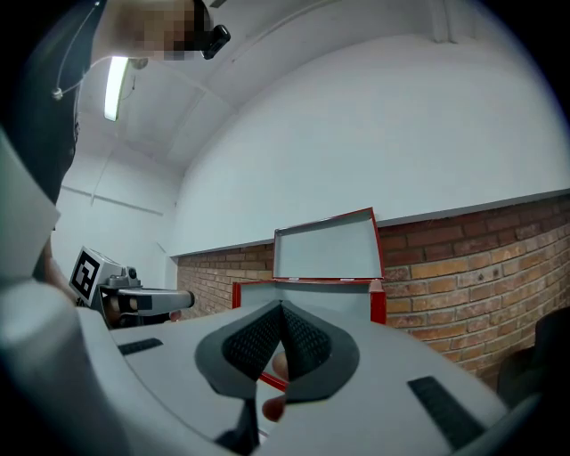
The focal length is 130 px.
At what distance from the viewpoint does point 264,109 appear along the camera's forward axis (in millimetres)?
916

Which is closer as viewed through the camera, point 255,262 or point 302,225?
point 302,225

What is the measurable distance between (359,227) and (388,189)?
0.507 ft

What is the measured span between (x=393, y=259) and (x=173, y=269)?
2569 mm

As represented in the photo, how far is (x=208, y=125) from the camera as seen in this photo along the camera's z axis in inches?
58.21

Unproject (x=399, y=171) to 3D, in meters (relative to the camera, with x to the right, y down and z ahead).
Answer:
(0.361, -0.182, 0.332)

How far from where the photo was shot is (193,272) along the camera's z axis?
4.297 ft

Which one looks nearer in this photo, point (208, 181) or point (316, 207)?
point (316, 207)

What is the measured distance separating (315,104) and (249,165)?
21.40 inches

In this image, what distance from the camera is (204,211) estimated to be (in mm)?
1085

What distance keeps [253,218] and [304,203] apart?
0.284m

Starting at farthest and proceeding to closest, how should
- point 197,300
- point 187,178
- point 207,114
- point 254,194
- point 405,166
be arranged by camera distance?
point 187,178
point 207,114
point 197,300
point 254,194
point 405,166

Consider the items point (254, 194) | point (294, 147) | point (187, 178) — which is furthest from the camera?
point (187, 178)

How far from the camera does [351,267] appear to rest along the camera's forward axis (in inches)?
14.27

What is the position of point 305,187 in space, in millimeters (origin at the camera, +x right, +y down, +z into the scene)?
(83, -167, 526)

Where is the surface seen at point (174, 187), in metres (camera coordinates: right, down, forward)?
(-2.033, -0.758, 1.994)

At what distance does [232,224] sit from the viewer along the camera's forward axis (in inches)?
30.22

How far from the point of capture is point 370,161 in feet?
1.283

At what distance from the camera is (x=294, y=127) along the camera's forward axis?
2.128 ft

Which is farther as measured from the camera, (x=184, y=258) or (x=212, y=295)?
(x=184, y=258)

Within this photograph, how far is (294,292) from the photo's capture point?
40.7 centimetres

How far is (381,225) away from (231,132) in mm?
1596

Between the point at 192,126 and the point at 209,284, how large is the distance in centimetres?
212.2
